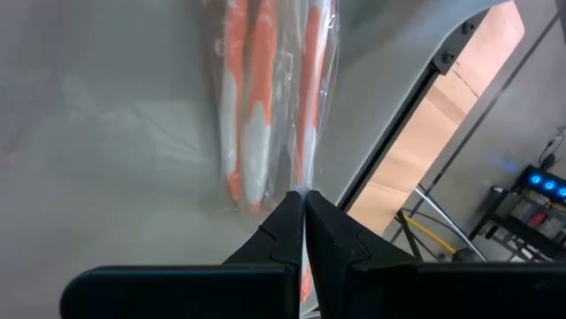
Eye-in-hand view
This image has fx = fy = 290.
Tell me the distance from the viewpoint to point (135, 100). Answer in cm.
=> It's roughly 13.0 cm from the lens.
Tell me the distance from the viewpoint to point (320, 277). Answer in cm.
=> It's roughly 8.5 cm from the lens.
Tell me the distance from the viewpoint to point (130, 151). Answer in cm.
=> It's roughly 14.0 cm from the lens.
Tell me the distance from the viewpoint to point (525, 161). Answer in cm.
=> It's roughly 302.0 cm from the lens.
